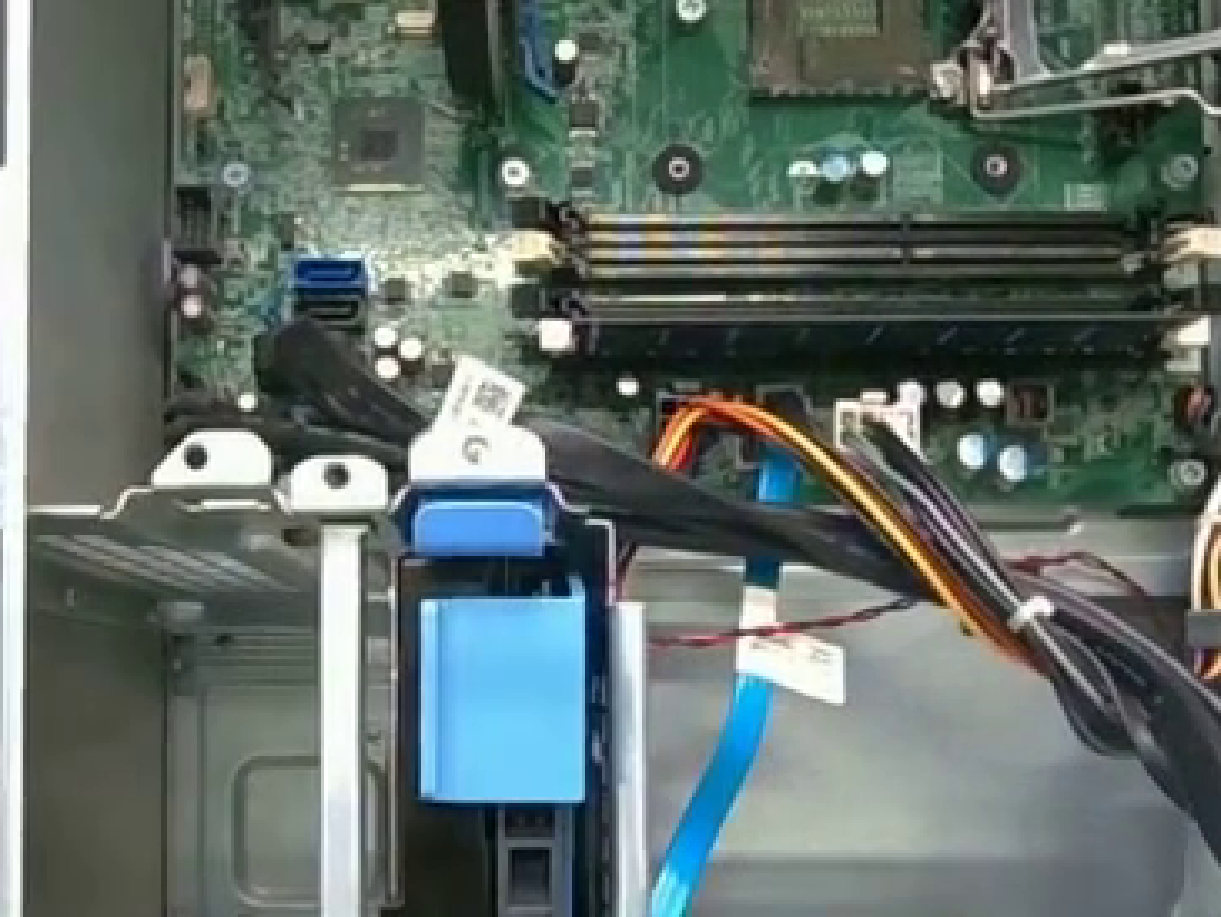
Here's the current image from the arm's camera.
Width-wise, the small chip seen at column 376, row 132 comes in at 21 mm.
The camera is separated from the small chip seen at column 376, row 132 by 315 mm.
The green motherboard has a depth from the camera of 315 mm.
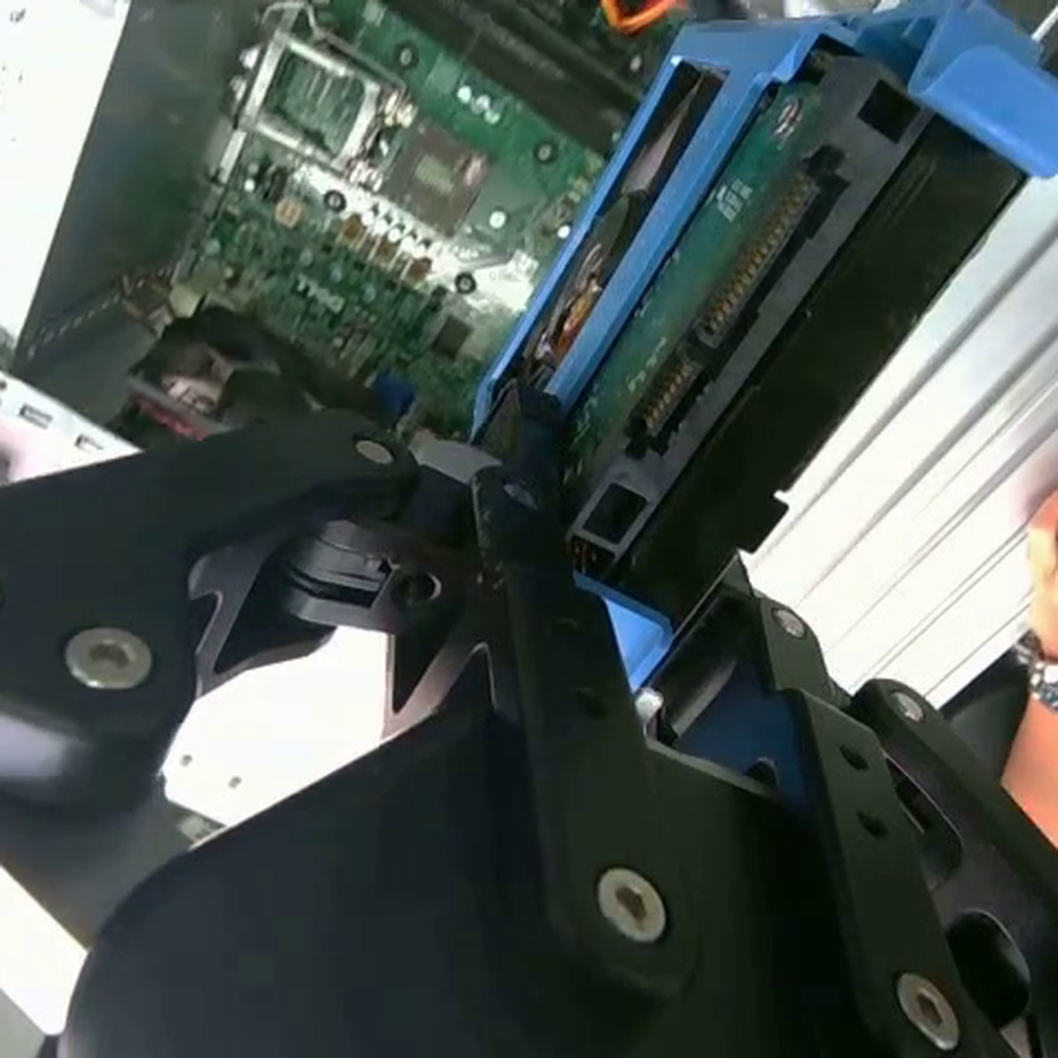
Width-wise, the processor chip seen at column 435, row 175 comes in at 41 mm.
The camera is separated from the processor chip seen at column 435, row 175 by 420 mm.
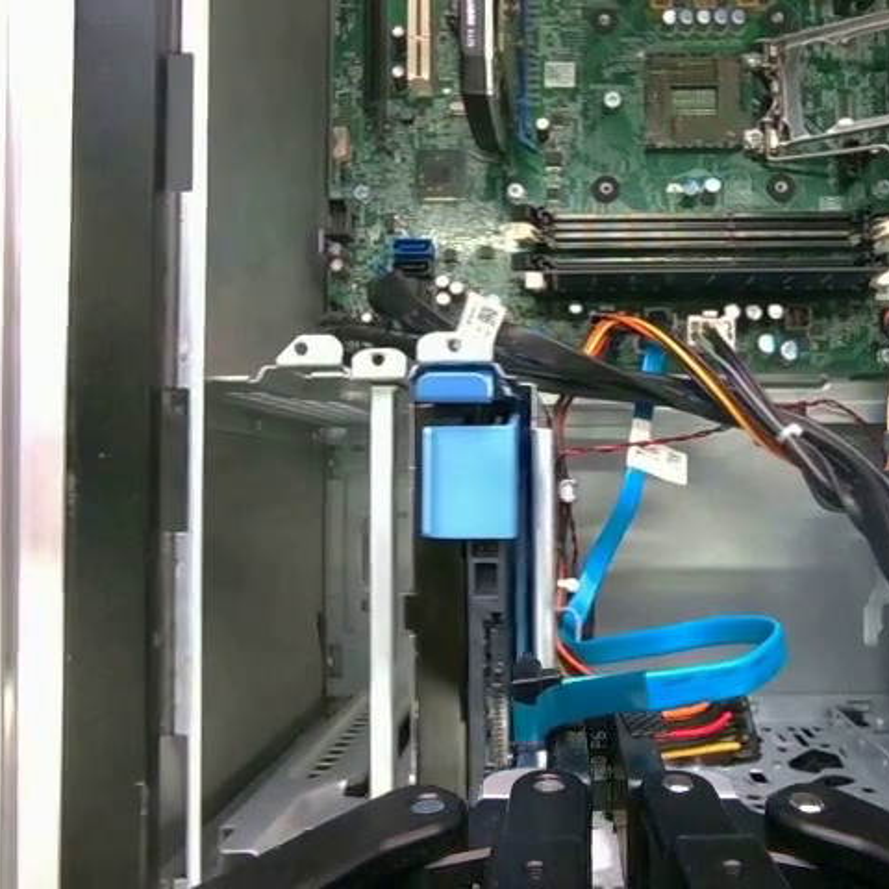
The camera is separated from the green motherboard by 315 mm.
